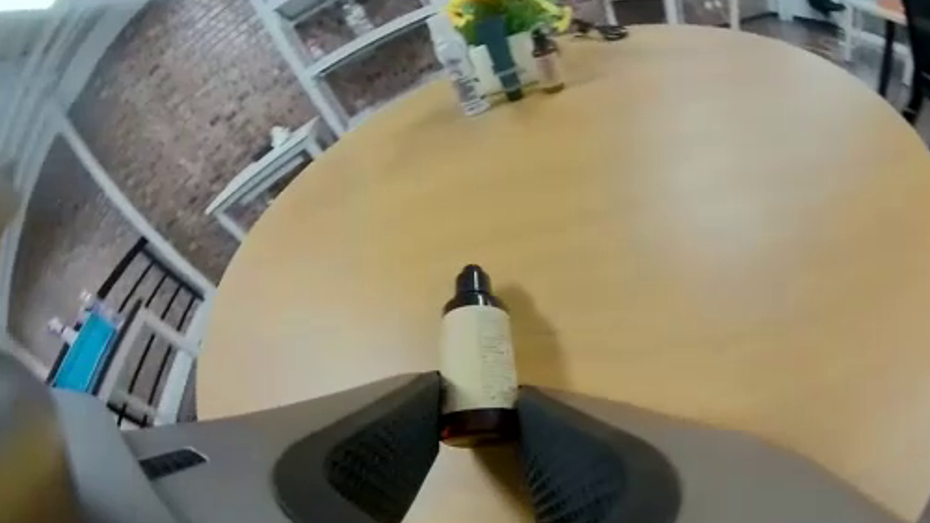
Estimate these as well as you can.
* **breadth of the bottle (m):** 0.030
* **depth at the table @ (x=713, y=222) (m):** 0.134
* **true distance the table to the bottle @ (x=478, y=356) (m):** 0.148
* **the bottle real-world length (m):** 0.075
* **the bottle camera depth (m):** 0.106
